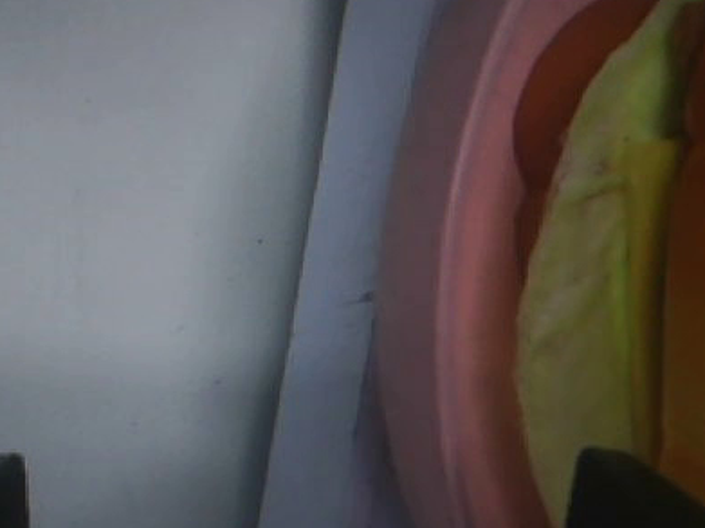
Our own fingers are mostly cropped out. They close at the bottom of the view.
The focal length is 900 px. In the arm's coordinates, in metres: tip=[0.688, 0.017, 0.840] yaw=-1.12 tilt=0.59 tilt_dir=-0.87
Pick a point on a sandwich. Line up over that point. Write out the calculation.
Sandwich: pixel (660, 301)
Spot straight below the gripper: (57, 346)
Error right in the picture ≈ 0.096 m
Error up in the picture ≈ 0.013 m
Picture right, in the arm's axes = (cos(yaw), sin(yaw)) = (cos(-1.12), sin(-1.12)) = (0.436, -0.900)
Picture up, in the arm's axes = (-sin(yaw), cos(yaw)) = (0.900, 0.436)
Move = error right * picture right + error up * picture up = 0.096 * (0.436, -0.900) + 0.013 * (0.900, 0.436) = (0.054, -0.081) m
Goal = tip + move = (0.688, 0.017) + (0.054, -0.081) = (0.742, -0.064) m
Distance to move = sqrt(0.054^2 + (-0.081)^2) = 0.097 m
Lined up before the move (within 0.02 m)? 0.097 >= 0.02, so no
